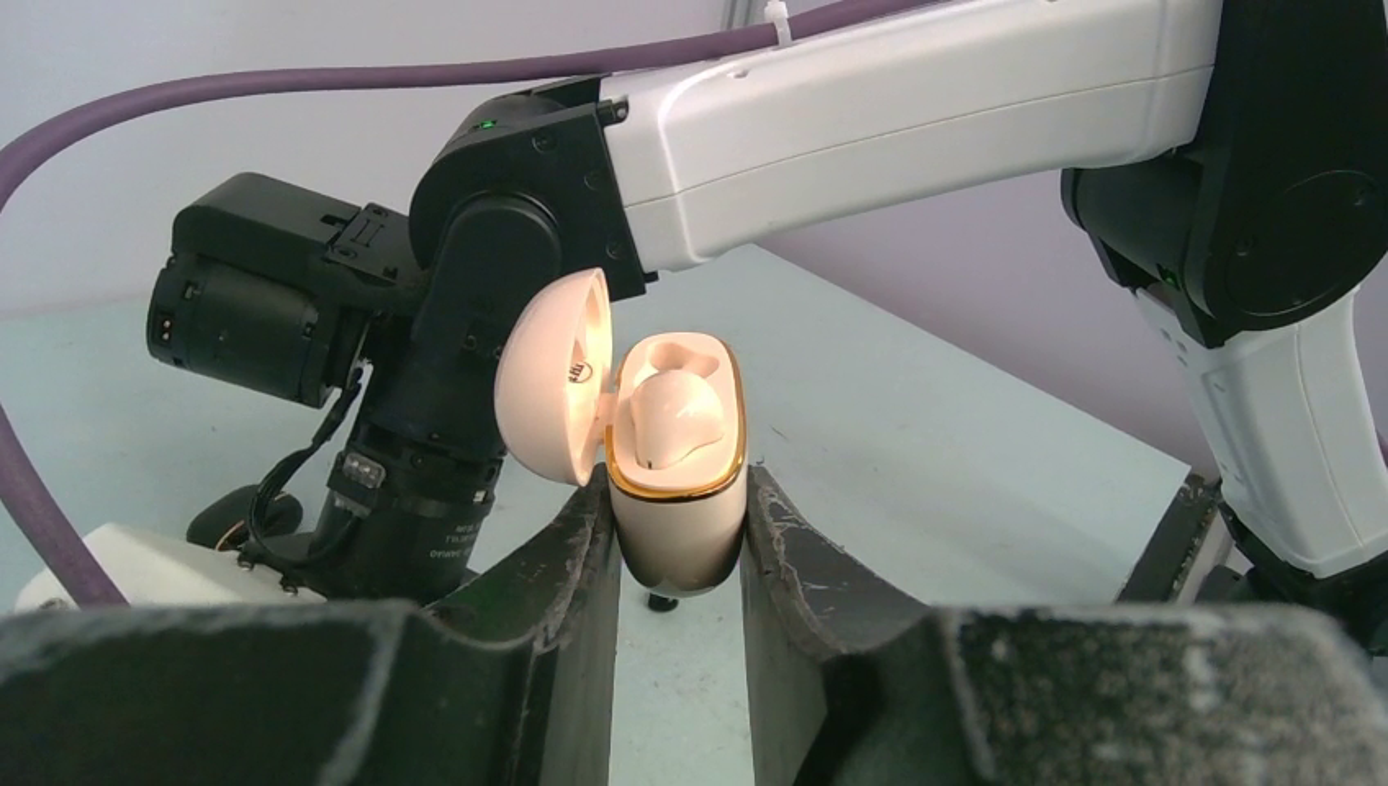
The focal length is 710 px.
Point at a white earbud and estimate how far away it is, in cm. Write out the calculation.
Pixel: (676, 408)
Endpoints: (635, 434), (715, 394)
Apparent size = sqrt((715 - 635)^2 + (434 - 394)^2) = 89 px
Actual size: about 1.4 cm
Distance from the camera = focal length * actual size / apparent size = 710 * 1.4 / 89 = 11.2 cm
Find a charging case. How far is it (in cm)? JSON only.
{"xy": [570, 402], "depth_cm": 10.1}
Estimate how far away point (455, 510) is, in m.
0.25
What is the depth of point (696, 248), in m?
0.21
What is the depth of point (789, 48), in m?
0.21
